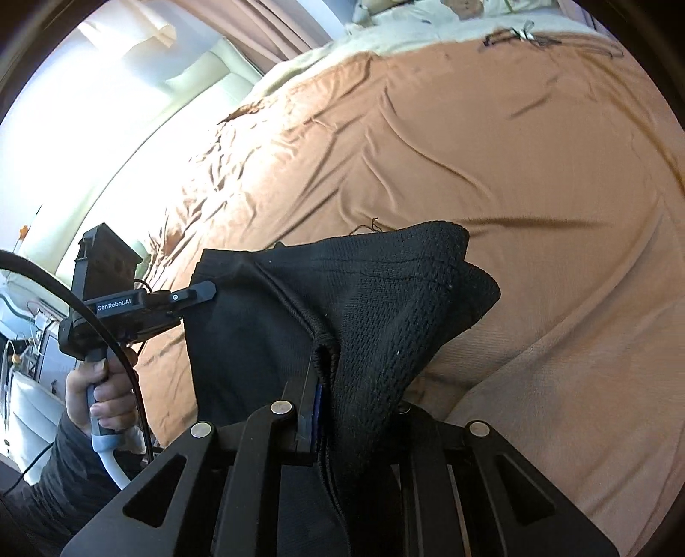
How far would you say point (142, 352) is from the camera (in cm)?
43.7

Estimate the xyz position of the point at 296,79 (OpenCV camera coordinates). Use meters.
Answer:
(-0.171, -0.811, 0.780)

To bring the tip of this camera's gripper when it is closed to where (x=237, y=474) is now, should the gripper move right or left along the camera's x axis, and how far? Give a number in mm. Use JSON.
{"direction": "left", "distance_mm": 26}

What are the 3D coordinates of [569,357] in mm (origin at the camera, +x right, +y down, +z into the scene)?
(114, 32, 99)

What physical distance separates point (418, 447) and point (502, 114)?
1.197ft

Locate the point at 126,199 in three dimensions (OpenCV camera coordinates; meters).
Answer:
(-0.869, -0.385, 0.792)

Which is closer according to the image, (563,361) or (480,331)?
(563,361)

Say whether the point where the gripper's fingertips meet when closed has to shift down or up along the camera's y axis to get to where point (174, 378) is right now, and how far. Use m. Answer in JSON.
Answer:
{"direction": "down", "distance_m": 0.080}

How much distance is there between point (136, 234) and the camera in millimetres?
825

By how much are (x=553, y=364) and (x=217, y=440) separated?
148 millimetres

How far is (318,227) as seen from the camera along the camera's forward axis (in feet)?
1.031

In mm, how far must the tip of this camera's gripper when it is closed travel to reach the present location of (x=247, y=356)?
89

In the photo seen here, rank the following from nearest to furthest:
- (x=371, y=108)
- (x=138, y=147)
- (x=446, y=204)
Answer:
(x=446, y=204)
(x=371, y=108)
(x=138, y=147)

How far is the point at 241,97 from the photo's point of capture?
117.7 cm

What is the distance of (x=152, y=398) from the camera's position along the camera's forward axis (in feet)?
1.078

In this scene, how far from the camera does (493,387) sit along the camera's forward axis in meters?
0.124

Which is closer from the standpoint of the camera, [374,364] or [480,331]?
[374,364]

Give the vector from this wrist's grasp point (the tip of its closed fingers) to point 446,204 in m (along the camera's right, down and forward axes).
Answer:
(0.091, -0.117, 0.092)

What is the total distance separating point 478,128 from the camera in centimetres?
25.2

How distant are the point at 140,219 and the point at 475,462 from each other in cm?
119.5

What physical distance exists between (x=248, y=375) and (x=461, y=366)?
0.468 feet

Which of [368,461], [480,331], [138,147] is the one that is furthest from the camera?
[138,147]

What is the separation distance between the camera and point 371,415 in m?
0.076

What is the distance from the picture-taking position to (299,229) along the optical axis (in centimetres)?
33.6

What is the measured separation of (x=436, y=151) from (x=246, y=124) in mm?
832

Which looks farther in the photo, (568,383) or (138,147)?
(138,147)
